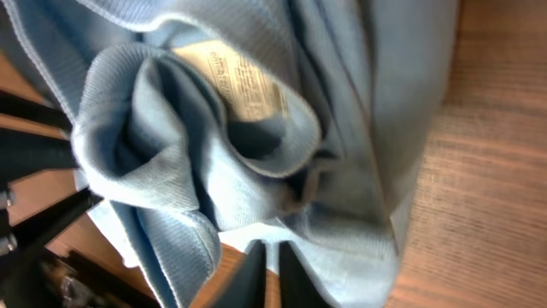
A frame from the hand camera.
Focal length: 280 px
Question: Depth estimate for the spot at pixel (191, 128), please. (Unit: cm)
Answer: 8.9 centimeters

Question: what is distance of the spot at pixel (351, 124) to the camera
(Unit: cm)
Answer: 9.1 centimeters

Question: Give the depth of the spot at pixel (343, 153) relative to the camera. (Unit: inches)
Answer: 3.8 inches

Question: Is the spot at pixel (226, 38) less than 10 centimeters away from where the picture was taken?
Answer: yes

